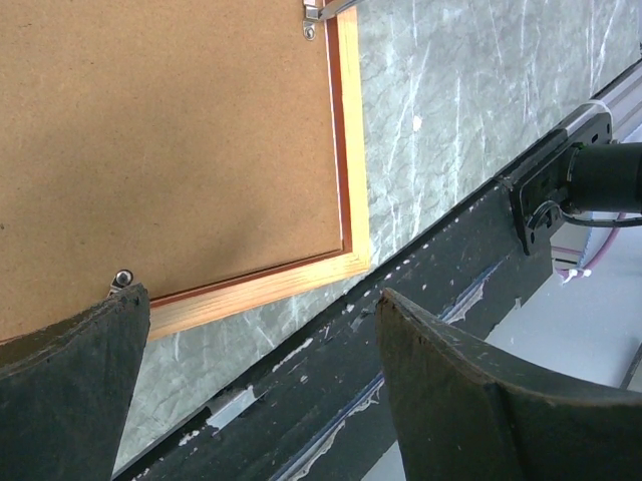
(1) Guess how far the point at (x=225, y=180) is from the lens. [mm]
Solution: 200 mm
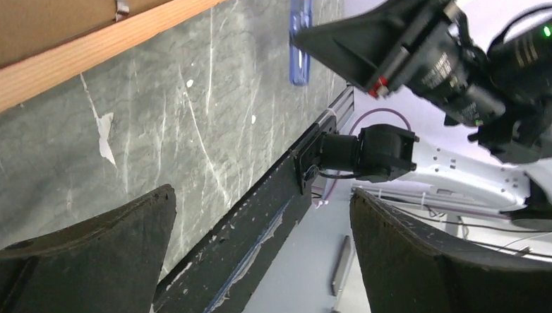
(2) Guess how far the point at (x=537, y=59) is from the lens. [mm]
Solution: 233 mm
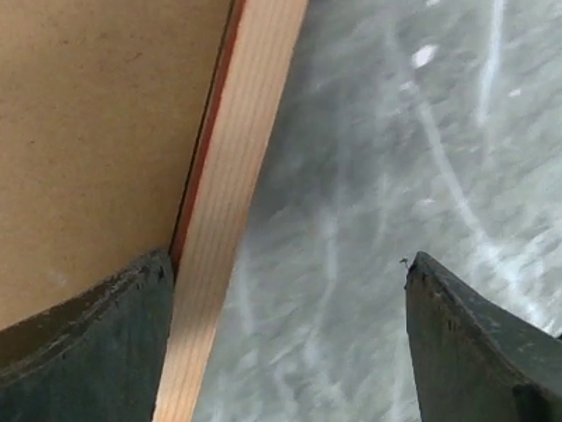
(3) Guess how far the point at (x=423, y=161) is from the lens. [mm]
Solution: 187 mm
